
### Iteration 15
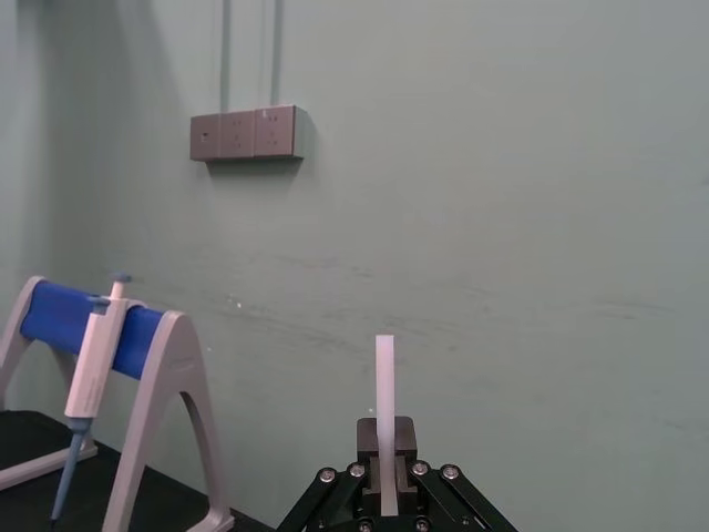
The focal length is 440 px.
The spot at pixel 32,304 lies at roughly twenty-two inches from the camera.

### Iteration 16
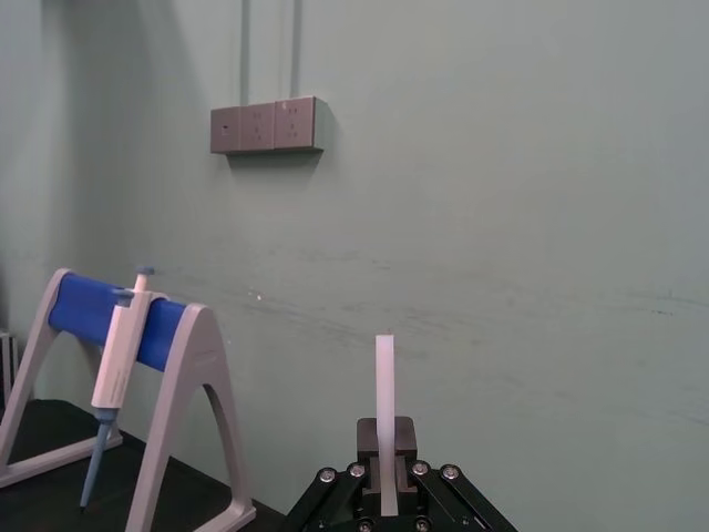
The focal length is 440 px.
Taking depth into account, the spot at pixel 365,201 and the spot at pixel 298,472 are twenty-two inches apart.

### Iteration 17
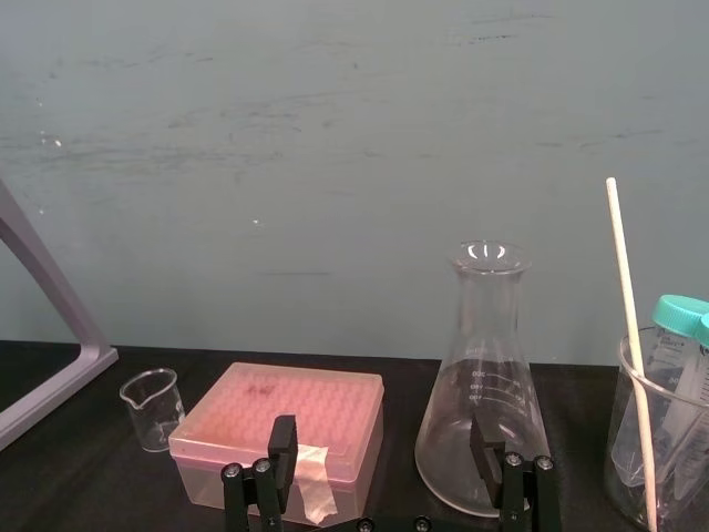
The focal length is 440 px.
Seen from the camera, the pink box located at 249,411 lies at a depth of eleven inches.
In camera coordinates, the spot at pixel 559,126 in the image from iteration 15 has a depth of twenty-three inches.
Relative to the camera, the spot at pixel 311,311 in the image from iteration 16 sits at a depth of thirty-two inches.
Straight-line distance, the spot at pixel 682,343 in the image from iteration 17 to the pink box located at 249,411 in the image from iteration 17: ten inches.
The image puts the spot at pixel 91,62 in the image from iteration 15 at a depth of forty-three inches.
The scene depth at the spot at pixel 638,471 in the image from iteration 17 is nine inches.
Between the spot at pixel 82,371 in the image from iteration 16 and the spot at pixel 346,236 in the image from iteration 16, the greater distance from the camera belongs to the spot at pixel 82,371 in the image from iteration 16.
